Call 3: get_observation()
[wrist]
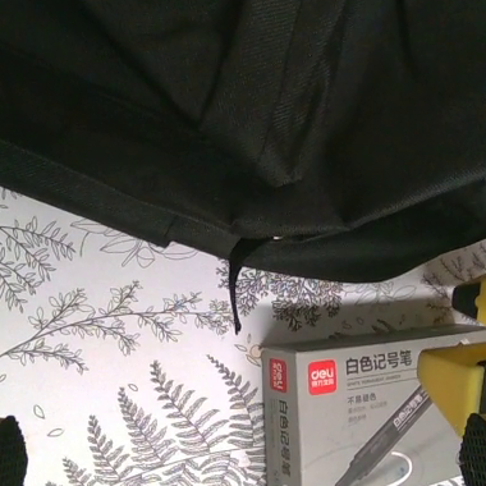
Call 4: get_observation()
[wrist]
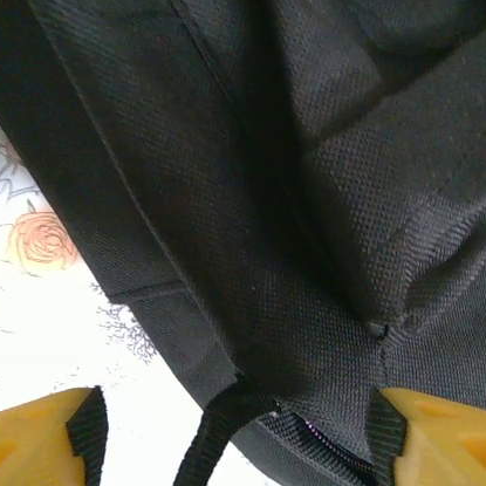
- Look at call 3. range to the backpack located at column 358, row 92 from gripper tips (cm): 16
